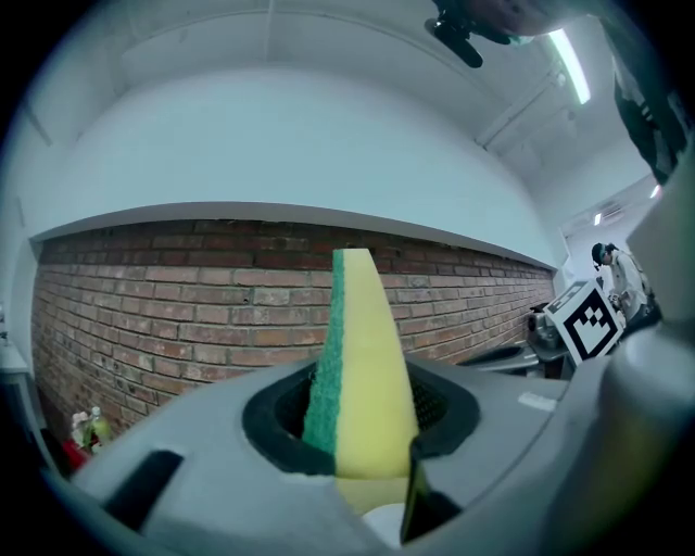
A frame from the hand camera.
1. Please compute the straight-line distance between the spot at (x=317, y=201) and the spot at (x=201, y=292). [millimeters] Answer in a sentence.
A string stretched from the spot at (x=317, y=201) to the spot at (x=201, y=292) would measure 451 millimetres.
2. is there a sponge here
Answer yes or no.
Yes.
